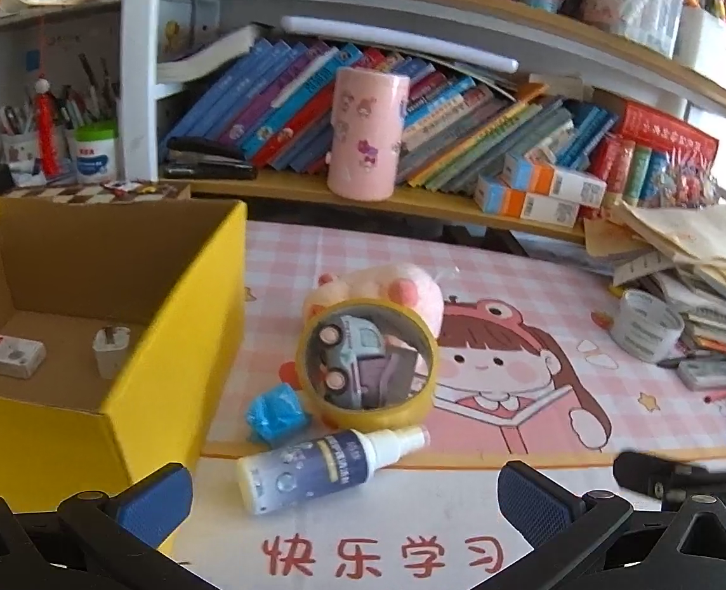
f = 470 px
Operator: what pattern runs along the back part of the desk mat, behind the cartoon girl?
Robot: checkered
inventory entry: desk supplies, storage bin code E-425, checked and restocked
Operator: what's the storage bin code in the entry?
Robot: the storage bin code is E-425.
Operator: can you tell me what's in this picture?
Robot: a robot gripper is over a desk with a cartoon mat, an open yellow box, a spray bottle, a roll of tape and a pink plush, with a shelf of books behind.
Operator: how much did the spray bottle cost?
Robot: i can't tell what it cost from a photo.
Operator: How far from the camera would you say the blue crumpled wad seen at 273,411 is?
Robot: It's 10.4 inches away.
